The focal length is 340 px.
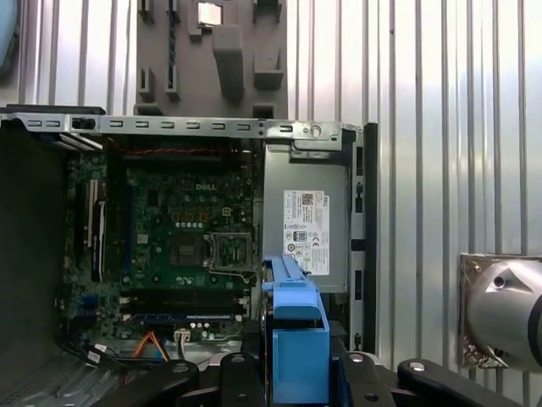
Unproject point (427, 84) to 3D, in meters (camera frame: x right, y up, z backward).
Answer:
(0.233, 0.181, -0.491)

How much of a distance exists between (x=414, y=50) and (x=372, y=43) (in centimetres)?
6.4

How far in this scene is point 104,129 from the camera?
0.288 metres

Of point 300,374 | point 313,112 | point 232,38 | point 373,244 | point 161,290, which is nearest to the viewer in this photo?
point 300,374

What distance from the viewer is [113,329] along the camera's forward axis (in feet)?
1.413

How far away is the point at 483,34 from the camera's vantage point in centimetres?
49.9

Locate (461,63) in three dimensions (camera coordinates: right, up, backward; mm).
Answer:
(286, 214, -495)

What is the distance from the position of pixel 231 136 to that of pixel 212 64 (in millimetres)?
220

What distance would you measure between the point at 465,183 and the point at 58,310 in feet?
1.899

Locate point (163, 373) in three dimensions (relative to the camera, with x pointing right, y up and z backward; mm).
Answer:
(-33, -52, -104)

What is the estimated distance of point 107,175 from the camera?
1.216 ft

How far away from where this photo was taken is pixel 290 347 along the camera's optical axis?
124 mm

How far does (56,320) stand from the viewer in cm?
41.4

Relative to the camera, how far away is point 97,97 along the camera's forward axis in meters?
0.462

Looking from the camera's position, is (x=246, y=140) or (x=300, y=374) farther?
(x=246, y=140)

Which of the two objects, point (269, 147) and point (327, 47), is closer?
point (269, 147)

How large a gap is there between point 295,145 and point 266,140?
0.027m

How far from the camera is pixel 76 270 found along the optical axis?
0.431 meters

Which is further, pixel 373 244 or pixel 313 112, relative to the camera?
pixel 313 112

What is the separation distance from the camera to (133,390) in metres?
0.094

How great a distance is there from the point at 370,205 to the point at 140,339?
33.3 cm

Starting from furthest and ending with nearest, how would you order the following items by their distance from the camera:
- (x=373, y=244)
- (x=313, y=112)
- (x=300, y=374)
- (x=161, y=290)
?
(x=313, y=112), (x=161, y=290), (x=373, y=244), (x=300, y=374)

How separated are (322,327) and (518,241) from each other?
0.498 metres
